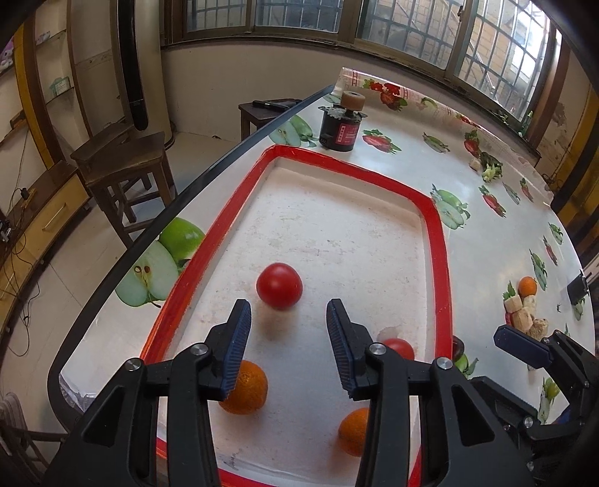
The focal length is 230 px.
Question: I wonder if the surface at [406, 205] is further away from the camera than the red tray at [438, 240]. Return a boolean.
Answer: True

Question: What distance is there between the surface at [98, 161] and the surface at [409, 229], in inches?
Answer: My estimate is 48.0 inches.

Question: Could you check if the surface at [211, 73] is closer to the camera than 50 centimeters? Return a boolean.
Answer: False

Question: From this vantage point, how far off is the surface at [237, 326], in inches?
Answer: It's 3.8 inches away.

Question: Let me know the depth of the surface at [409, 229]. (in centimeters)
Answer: I'd estimate 23.6 centimeters.

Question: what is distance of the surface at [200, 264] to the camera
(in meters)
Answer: 0.159 meters, roughly.

